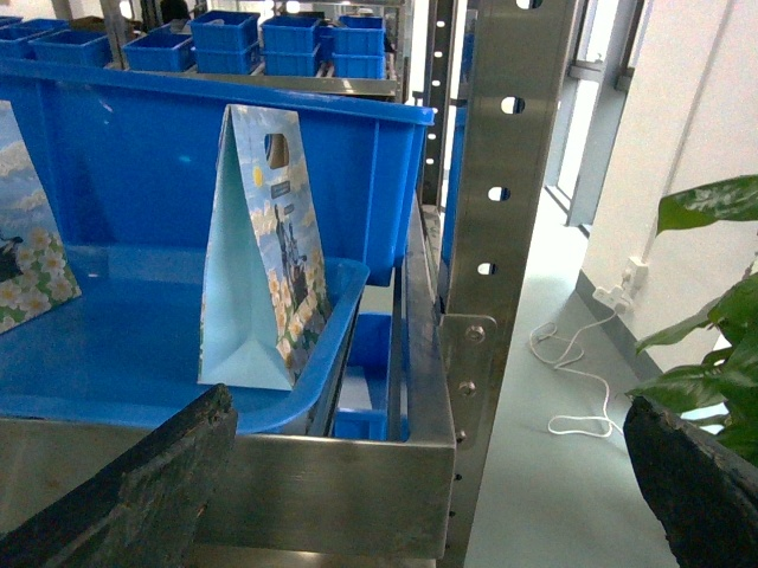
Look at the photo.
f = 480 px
The flower gift bag at (267, 308) sits on which side of the fingers, left or right?

left

how far away is the flower gift bag at (267, 308) from the camera in this shot

approximately 26.2 centimetres

